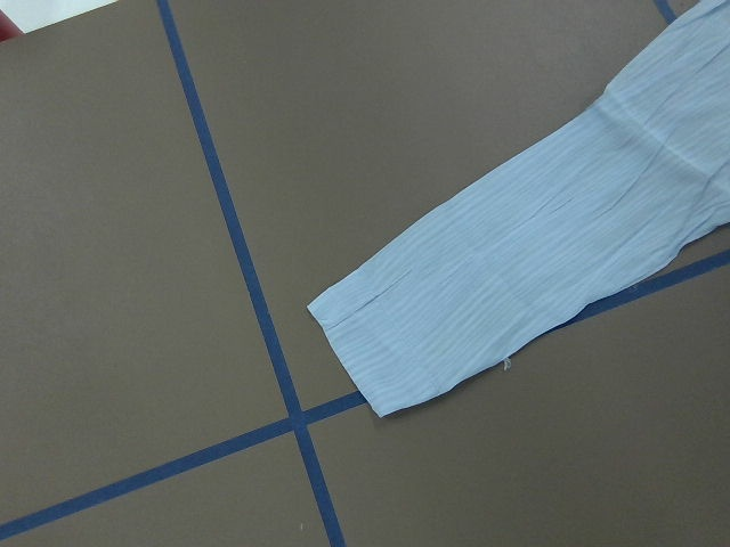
1. From this vantage point, how far off is the spot at pixel (169,103)? Give it in mm. No need to be exact.
444
2. How far from the camera would you say the spot at pixel (273,296) is? Give it in mm. No need to be exact.
403
3. In three-dimensional space, how far apart are the spot at pixel (169,103) and the spot at pixel (273,296)? Give it in mm. No need to be exact.
191
4. what is distance of the spot at pixel (69,261) to the camera
Give it in mm. No need to be exact.
416
5. How far is it from the spot at pixel (75,478) over to the spot at pixel (351,334)? Give it in mm. No need to be exact.
223
6. Let me know the depth of the spot at pixel (114,528). Give it in mm. No need to be exact.
371
